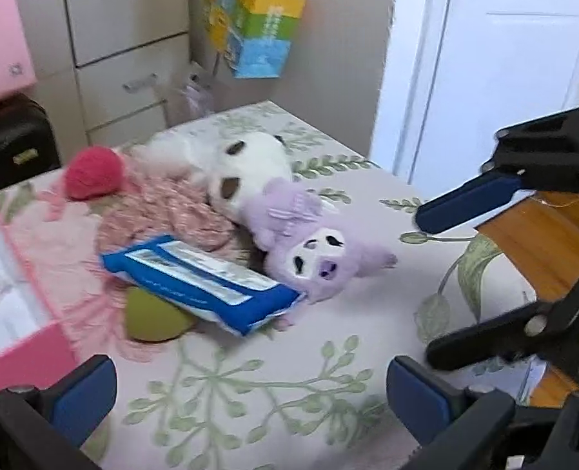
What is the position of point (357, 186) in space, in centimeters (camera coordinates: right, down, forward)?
(7.1, -5.1, 49.5)

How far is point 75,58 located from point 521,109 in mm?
1189

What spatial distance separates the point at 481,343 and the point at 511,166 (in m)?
0.099

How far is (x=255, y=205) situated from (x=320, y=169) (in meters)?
0.154

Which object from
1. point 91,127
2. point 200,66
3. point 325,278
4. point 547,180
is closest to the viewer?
point 547,180

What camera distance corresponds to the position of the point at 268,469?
0.266m

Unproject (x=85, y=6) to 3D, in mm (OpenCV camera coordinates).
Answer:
(-471, -550, 976)

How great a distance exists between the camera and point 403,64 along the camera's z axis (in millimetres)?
848

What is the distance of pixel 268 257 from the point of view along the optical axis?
1.216 ft

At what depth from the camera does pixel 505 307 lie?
1.273 ft

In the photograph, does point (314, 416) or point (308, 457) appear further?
point (314, 416)

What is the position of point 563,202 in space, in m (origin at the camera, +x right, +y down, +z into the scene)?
(1.096, -0.136, 1.693)

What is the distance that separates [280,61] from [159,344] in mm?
775

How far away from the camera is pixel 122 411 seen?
28.5 centimetres

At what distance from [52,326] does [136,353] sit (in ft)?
0.418

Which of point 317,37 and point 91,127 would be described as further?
point 91,127

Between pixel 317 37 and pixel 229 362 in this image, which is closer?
pixel 229 362

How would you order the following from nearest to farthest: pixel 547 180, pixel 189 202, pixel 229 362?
pixel 547 180 < pixel 229 362 < pixel 189 202

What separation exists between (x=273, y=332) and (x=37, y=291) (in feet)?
0.583

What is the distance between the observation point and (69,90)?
1070mm

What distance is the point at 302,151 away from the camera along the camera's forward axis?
1.762 feet

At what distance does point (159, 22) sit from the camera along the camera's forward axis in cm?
116.0

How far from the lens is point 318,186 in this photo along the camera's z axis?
1.605 ft
